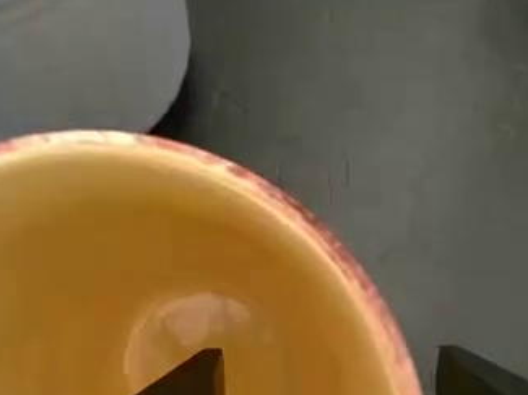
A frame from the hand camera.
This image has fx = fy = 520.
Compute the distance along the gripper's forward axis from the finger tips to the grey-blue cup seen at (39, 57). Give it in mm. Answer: 33 mm
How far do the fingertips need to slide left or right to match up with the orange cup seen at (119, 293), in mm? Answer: 51 mm left
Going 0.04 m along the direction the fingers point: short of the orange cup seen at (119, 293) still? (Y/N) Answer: N
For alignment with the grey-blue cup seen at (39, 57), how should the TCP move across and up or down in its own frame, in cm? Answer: 6.5 cm left and 6.1 cm up
